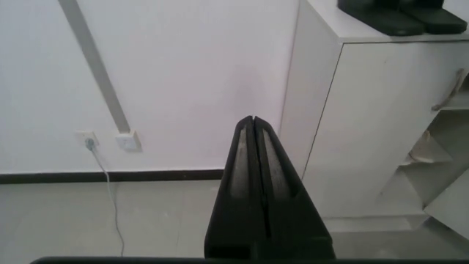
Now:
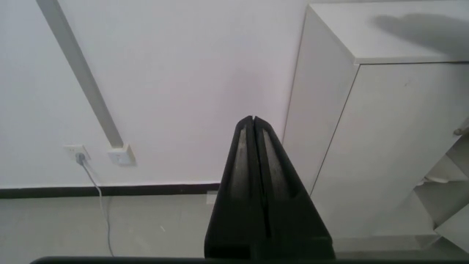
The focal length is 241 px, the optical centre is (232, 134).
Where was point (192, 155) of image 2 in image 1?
[195, 141]
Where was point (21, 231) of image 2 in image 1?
[34, 213]
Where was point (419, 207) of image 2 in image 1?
[410, 190]
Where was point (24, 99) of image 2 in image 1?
[39, 86]
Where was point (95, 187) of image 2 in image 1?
[104, 172]
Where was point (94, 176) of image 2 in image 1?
[102, 161]
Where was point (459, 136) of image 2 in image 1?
[437, 112]
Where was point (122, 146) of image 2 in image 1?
[128, 131]
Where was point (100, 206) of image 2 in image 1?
[108, 192]
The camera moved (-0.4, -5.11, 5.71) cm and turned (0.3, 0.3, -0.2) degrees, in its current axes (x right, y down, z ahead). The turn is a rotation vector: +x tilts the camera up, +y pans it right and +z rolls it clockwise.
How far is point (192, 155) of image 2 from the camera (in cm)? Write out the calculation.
Same point in image 1: (195, 141)
Lens distortion: small
Without the rotation = (195, 141) rotated by (-0.3, -0.3, 0.2) degrees = (194, 142)
Disparity in y = 142 - 155 = -13 px
Pixels from centre = 142 - 134 = 8 px
Depth = (focal length * move down - pixels from centre * move ahead) / disparity = (241 * (-5.11) - 8 * 5.71) / (-13) = (-1231.51 - 45.68) / (-13) = -1277.19 / (-13) = 98.2 cm
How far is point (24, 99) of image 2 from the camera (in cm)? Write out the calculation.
Same point in image 1: (39, 86)
Lens distortion: small
Without the rotation = (39, 86) rotated by (-0.3, -0.3, 0.2) degrees = (37, 86)
Disparity in x = 37 - 24 = 13 px
Pixels from centre = 37 - 232 = -195 px
Depth = (focal length * move right - pixels from centre * move ahead) / disparity = (241 * (-0.4) - (-195) * 5.71) / 13 = (-96.4 - (-1113.45)) / 13 = 1017.05 / 13 = 78.2 cm
